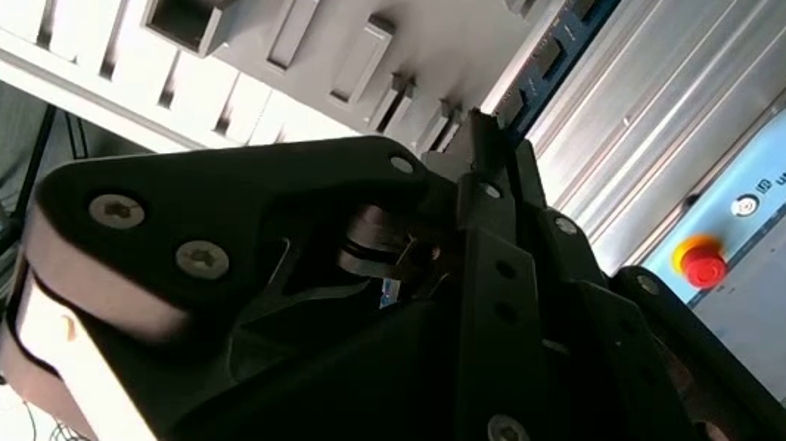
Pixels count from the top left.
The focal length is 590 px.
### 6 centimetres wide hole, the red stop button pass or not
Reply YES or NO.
YES

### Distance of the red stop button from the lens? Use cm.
39.9 centimetres

